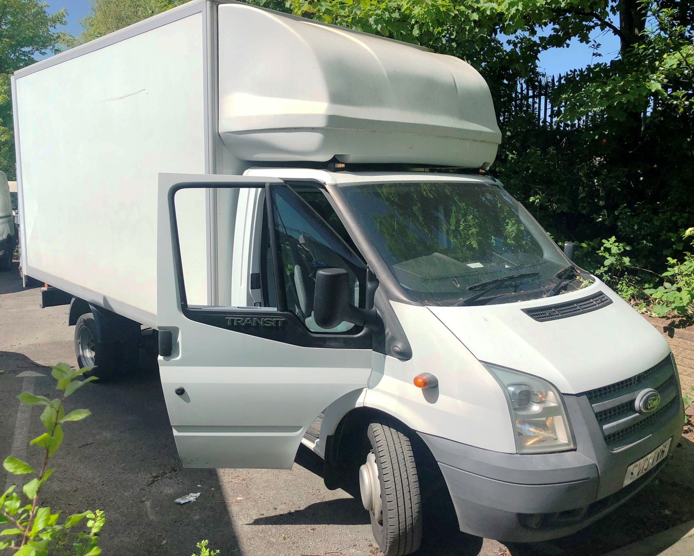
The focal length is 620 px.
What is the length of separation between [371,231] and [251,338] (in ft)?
2.82

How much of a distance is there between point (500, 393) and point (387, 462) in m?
0.75

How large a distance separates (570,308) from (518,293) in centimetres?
29

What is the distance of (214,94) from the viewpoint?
388 centimetres

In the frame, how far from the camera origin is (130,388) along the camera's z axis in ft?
20.4

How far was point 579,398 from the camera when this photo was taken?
2812 millimetres

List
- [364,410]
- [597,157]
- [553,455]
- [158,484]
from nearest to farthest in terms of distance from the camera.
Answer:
[553,455]
[364,410]
[158,484]
[597,157]

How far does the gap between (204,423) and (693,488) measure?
3202mm

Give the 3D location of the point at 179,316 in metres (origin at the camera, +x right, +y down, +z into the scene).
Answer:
(-0.90, 0.21, 3.34)

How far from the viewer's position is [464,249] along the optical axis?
3549 millimetres

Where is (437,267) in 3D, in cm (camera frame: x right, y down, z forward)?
(49, -6, 333)

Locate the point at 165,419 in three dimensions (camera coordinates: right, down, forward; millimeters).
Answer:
(-1604, 1247, 5453)

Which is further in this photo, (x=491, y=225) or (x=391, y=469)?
(x=491, y=225)

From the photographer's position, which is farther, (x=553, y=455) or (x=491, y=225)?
(x=491, y=225)

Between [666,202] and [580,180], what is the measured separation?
109 centimetres

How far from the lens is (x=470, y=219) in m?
3.77

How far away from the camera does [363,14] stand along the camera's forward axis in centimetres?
684

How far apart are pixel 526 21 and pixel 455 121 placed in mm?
3503

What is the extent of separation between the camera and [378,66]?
12.7 ft

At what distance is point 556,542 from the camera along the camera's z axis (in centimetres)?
356

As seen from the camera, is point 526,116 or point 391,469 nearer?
point 391,469

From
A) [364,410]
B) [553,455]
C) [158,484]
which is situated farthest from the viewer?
[158,484]

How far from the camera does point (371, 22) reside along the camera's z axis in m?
6.88
